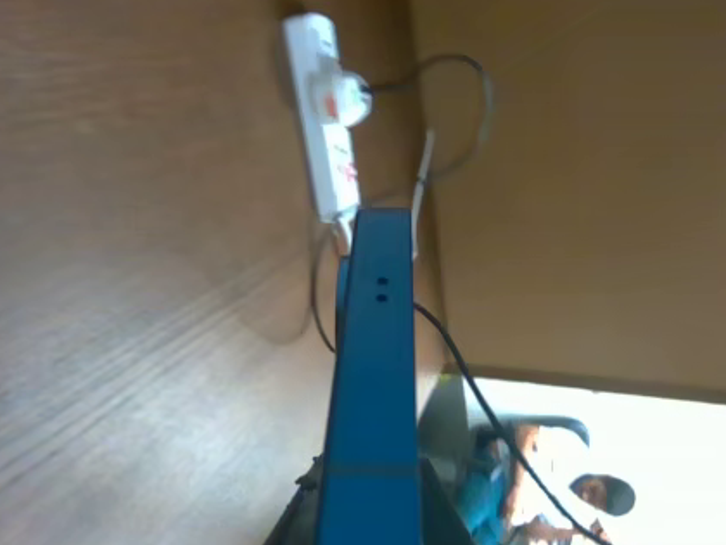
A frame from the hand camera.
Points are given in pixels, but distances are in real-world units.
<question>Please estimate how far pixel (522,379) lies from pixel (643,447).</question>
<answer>158.9 centimetres</answer>
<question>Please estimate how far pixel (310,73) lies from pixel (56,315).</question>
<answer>34.2 centimetres</answer>
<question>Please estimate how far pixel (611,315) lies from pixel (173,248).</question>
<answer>76.5 centimetres</answer>
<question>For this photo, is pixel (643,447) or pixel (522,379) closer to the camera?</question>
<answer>pixel (522,379)</answer>
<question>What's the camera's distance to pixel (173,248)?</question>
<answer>41.2 centimetres</answer>
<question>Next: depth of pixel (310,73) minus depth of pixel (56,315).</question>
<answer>23.2 centimetres</answer>
